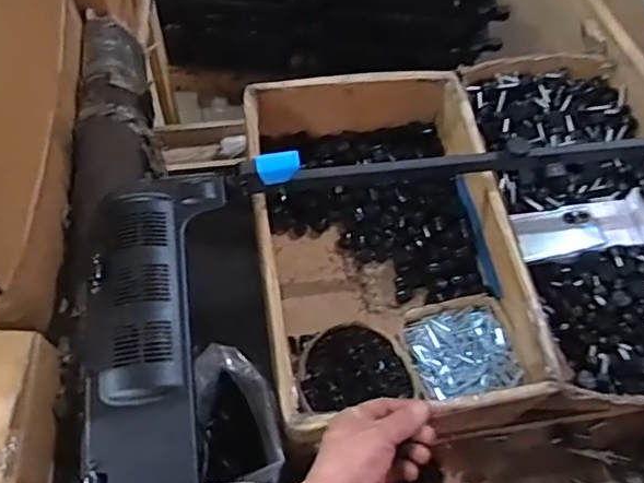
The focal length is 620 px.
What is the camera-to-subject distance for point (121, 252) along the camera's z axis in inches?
28.80

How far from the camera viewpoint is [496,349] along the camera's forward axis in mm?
865

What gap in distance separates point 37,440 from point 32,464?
0.024 metres

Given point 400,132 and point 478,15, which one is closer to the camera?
point 400,132

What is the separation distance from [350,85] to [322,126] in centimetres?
8.7

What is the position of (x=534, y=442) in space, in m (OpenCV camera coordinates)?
(0.319, 0.300, 0.939)

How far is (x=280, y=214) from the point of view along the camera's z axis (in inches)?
39.47

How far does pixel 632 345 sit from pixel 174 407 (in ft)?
2.079

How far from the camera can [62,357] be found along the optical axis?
0.711 meters

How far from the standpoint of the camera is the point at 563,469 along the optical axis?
3.020 feet

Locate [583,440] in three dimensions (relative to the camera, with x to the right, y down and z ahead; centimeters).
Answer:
(39.5, 30.1, 94.7)

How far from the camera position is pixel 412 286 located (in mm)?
991

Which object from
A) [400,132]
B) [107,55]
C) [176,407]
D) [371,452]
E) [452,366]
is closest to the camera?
[371,452]

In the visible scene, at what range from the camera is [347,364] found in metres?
0.857

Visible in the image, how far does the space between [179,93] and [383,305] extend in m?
1.303

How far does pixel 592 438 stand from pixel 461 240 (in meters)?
0.351

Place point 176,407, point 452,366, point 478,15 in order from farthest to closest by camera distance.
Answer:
point 478,15 > point 452,366 > point 176,407

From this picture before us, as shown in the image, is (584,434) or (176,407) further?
(584,434)

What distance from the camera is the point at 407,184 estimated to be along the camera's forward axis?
1.032 m

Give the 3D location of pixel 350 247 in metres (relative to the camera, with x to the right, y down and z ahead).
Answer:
(0.047, 0.009, 1.009)

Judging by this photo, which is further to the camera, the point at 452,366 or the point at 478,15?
the point at 478,15

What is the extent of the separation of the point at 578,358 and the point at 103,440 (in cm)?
62.3

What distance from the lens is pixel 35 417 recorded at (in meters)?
0.644
